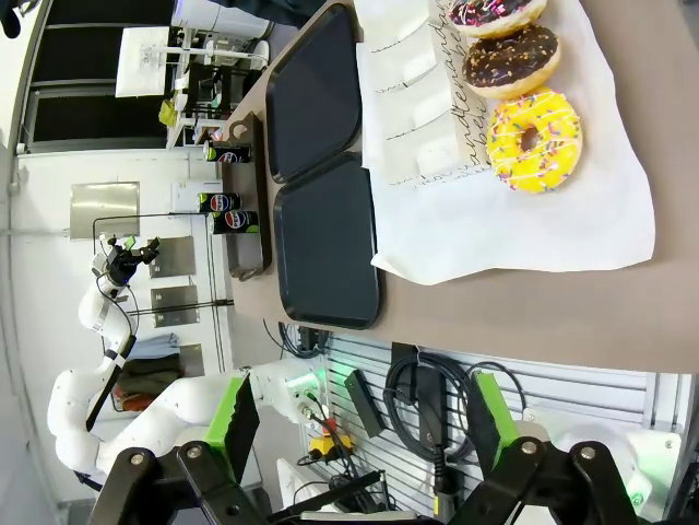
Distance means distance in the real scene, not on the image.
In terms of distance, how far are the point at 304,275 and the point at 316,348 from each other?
234mm

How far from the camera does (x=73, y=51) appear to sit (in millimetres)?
2772

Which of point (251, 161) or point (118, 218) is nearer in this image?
point (251, 161)

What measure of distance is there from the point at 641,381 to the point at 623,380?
2.2 cm

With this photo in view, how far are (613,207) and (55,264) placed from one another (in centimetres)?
364.9

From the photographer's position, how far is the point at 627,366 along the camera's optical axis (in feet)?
0.890

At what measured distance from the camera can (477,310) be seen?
0.410 m

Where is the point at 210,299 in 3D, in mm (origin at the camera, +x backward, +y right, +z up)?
(-3319, -1155, -209)

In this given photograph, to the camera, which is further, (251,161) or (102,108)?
(102,108)

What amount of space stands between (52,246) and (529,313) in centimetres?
358.3

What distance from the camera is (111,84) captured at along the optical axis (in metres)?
2.989

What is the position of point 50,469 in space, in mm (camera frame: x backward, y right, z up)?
(-2612, -2679, -1779)

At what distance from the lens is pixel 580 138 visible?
0.270m

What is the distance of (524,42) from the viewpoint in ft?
0.926

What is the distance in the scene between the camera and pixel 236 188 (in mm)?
882

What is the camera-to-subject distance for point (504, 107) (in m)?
0.324

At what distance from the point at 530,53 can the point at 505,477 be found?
1.088ft

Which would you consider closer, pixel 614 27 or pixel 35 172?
pixel 614 27

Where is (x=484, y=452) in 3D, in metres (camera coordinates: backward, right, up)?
(-0.106, 0.042, -0.053)

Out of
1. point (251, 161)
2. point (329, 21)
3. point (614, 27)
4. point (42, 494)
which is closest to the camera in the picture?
point (614, 27)

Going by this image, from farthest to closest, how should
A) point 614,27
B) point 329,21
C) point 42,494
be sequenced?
point 42,494 → point 329,21 → point 614,27

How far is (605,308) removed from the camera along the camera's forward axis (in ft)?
0.946

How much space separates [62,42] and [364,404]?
13.947 ft
